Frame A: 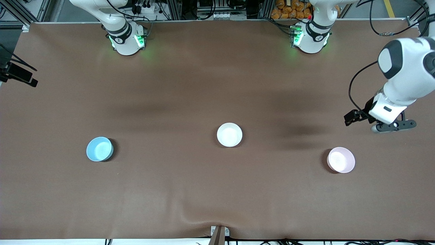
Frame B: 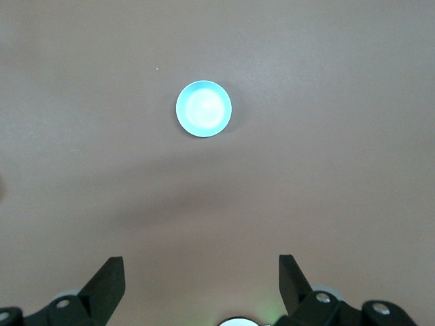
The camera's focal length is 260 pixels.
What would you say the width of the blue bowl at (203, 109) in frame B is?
around 125 millimetres
